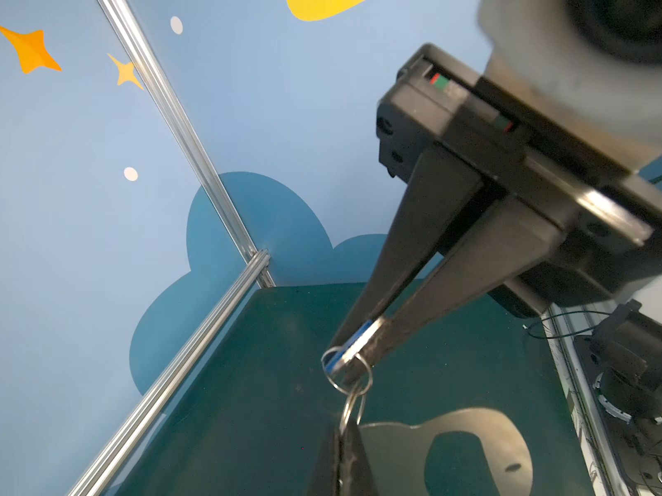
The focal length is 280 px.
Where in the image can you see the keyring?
(358, 341)

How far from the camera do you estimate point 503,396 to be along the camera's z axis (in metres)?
0.40

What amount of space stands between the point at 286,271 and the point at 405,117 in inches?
28.53

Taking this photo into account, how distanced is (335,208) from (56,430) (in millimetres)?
600

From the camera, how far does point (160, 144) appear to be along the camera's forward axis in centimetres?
60.4

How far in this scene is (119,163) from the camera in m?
0.53

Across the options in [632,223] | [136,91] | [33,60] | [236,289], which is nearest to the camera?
[632,223]

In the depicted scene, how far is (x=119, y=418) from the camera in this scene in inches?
18.94

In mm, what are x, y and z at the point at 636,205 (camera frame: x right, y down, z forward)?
(89, -11, 80)

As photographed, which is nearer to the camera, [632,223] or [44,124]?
[632,223]

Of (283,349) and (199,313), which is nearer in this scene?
(283,349)

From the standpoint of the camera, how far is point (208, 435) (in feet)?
1.62

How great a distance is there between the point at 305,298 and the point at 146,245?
0.36m

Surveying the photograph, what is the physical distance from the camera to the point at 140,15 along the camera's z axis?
0.57 m

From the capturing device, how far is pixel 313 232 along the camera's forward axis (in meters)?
0.71

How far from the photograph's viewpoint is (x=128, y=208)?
1.760ft

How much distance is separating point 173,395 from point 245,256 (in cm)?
35.2

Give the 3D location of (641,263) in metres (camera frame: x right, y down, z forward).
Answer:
(0.095, 0.004, 0.083)
